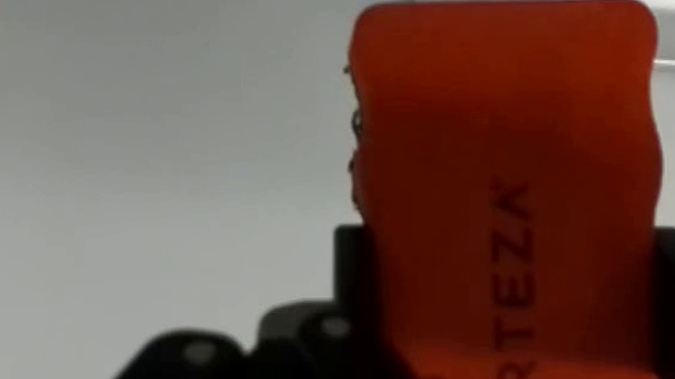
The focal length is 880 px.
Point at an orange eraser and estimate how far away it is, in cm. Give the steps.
Pixel: (503, 107)
Edges: (374, 247), (651, 234)
Apparent span = √((651 - 374)² + (247 - 234)²) = 277 px
True span ≈ 4.8 cm
Depth = focal length × true span / apparent span = 880 × 4.8 / 277 = 15.2 cm
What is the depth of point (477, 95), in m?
0.156
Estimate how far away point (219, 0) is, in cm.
35.3
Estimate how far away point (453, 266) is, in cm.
15.4
